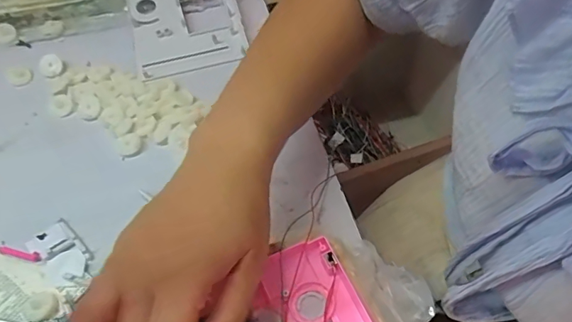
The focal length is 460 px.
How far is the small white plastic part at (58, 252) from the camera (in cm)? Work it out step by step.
Endpoints: (41, 232), (85, 282)
Physical span ≈ 5.3 cm
Apparent span = sqrt((85 - 41)^2 + (282 - 232)^2) = 67 px
Depth = focal length * physical span / apparent span = 460 * 5.3 / 67 = 36.4 cm
